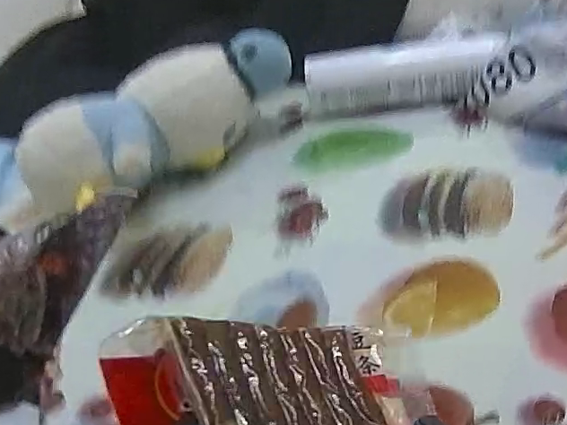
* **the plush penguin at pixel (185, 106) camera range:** 21.6 in
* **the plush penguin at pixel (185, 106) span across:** 3.9 in
